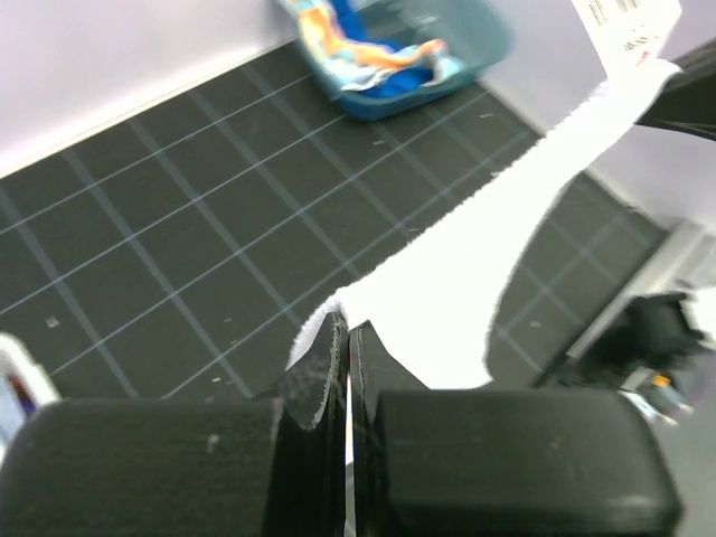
3D dist pixel (638, 215) to the teal tub @ (386, 106): 46.8 centimetres.
pixel (700, 234) to pixel (100, 463) dist: 92.9 centimetres.
distance pixel (121, 83) to pixel (426, 442): 78.5 centimetres.
pixel (299, 331) camera range: 58.2 centimetres.
